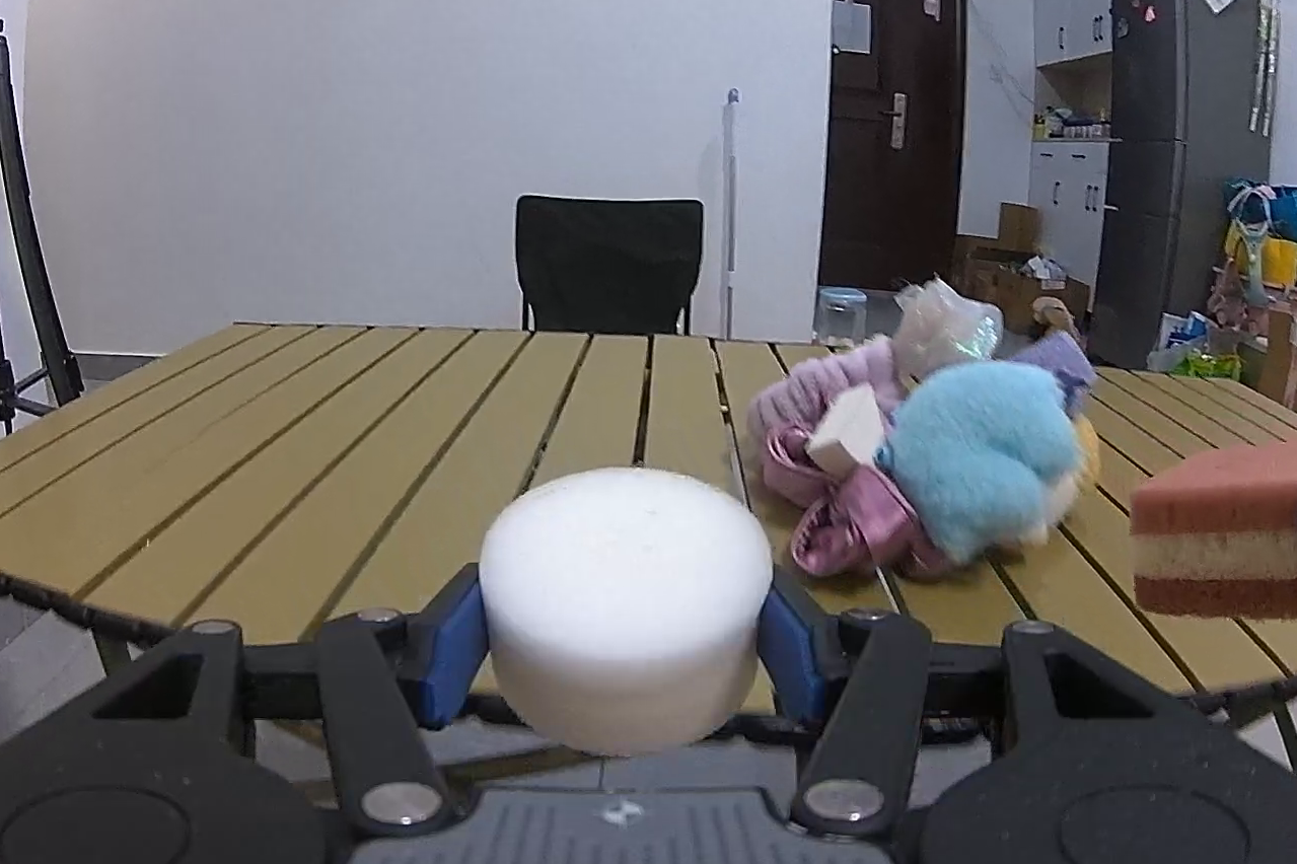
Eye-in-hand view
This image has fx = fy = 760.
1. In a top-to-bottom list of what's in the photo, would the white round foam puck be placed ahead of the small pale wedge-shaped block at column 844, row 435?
no
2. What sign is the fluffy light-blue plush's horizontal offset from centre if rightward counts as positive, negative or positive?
positive
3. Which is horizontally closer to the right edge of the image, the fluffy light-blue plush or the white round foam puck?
the fluffy light-blue plush
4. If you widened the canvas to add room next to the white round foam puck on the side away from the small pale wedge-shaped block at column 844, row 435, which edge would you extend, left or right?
left
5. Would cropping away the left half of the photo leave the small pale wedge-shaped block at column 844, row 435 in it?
yes
